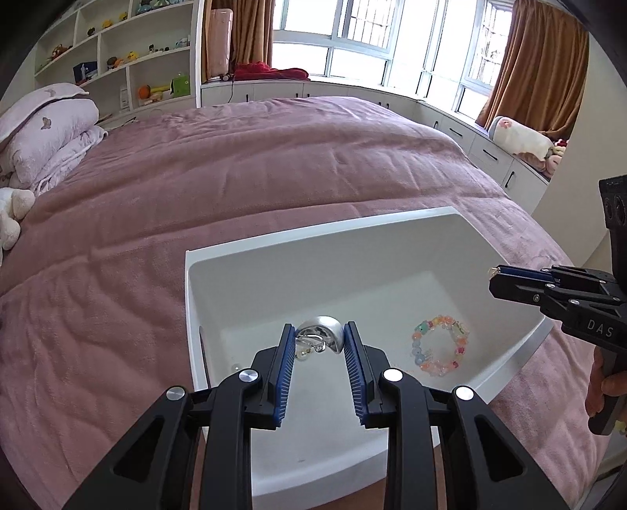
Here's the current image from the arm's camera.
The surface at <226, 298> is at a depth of 19.9 centimetres.
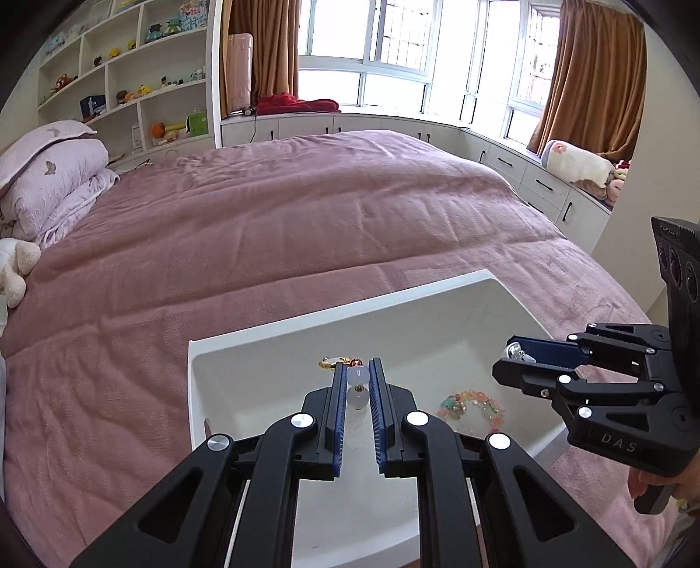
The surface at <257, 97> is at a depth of 139.8 centimetres.
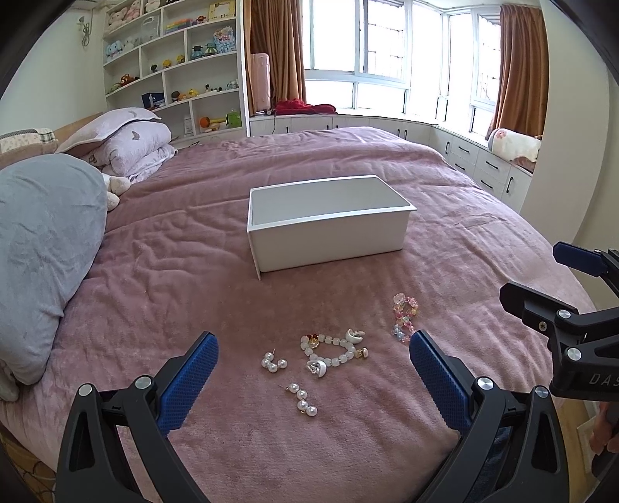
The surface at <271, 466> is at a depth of 17.0 centimetres.
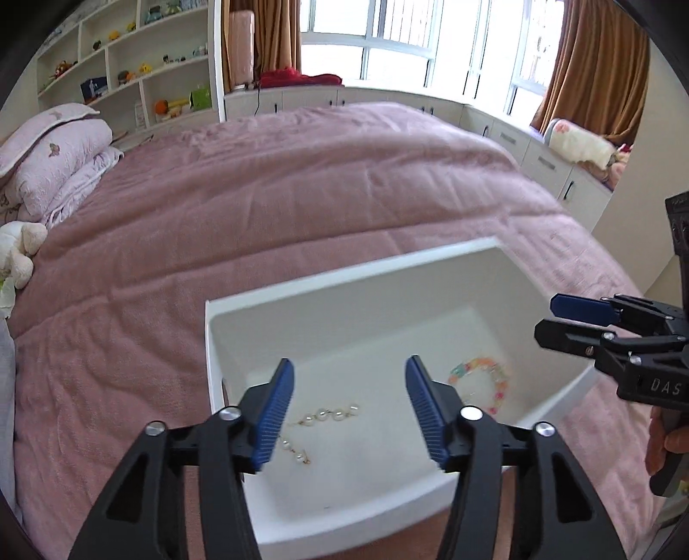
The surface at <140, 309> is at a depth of 28.1 centimetres.
